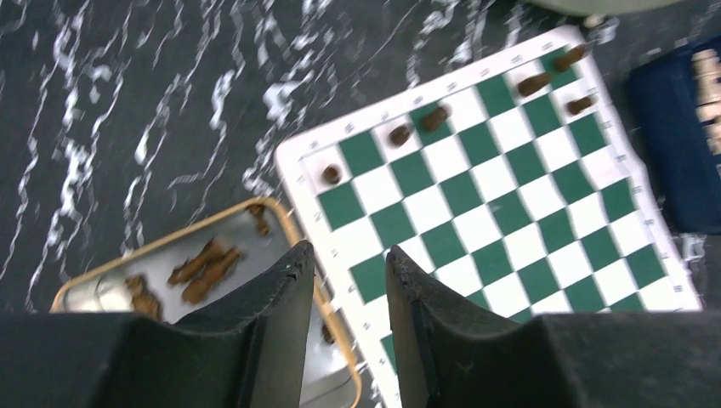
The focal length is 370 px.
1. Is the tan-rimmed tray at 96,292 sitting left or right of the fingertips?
left
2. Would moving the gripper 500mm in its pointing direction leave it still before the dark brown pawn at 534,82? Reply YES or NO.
NO
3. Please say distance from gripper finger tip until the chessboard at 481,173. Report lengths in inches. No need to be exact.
10
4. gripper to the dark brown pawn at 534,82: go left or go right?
right
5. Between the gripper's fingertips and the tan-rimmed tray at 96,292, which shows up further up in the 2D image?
the gripper's fingertips
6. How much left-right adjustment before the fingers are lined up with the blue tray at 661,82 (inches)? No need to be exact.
right 11
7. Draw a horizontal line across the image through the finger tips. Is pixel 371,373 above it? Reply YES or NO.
NO
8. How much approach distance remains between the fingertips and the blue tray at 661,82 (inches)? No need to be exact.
9
